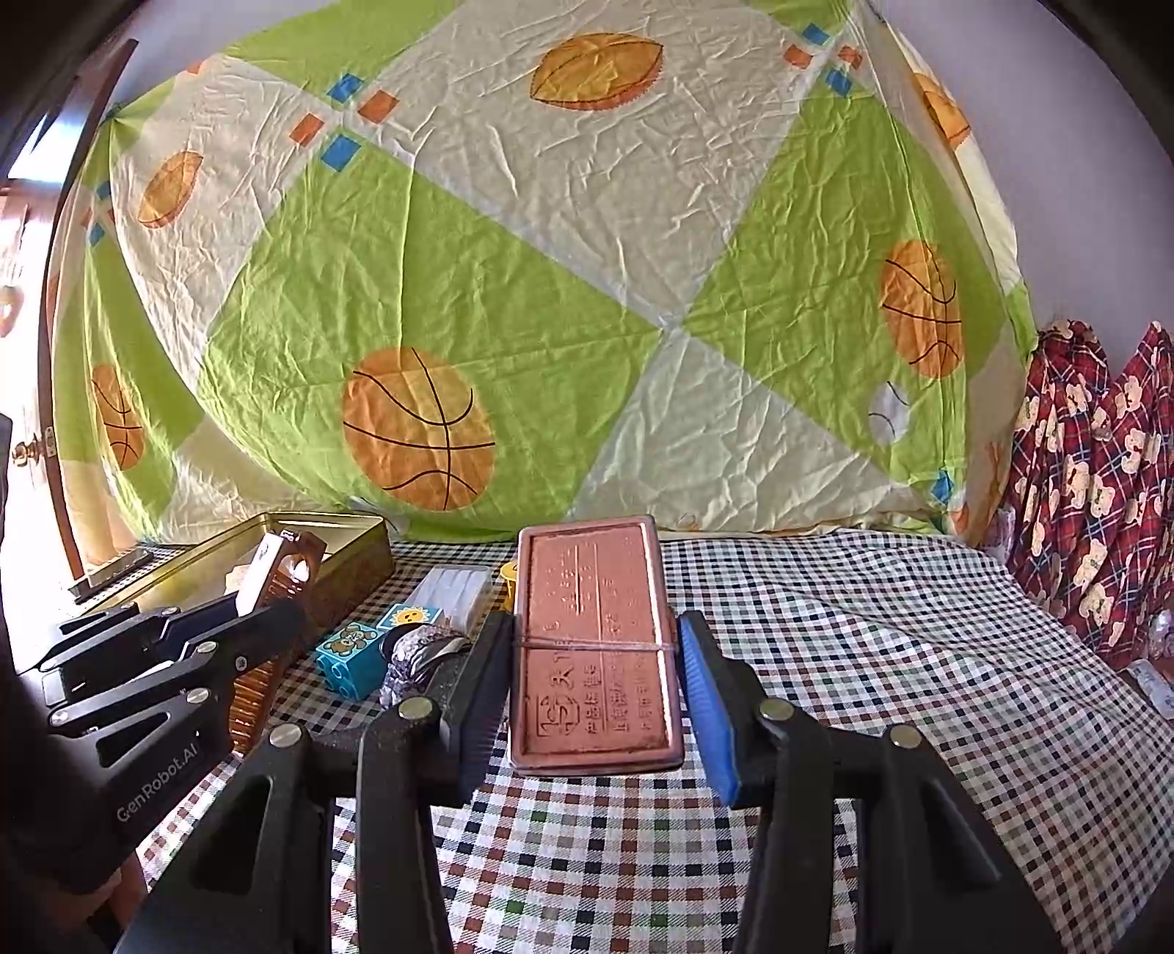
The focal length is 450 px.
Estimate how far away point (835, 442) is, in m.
0.407
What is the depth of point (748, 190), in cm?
33.5
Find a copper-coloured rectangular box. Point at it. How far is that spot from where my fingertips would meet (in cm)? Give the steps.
Where the fingertips would meet: at (596, 628), depth ≈ 12.9 cm
Copper-coloured rectangular box: at (593, 704), depth ≈ 10.0 cm
Ahead = object depth - fingertip depth = 10.0 - 12.9 = -2.9 cm
Right of the fingertips ≈ -0.1 cm
Down from the fingertips ≈ 1.1 cm
Total distance = sqrt(ahead^2 + right^2 + down^2) = sqrt((-2.9)^2 + (-0.1)^2 + 1.1^2) = 3.1 cm
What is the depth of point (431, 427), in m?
0.390
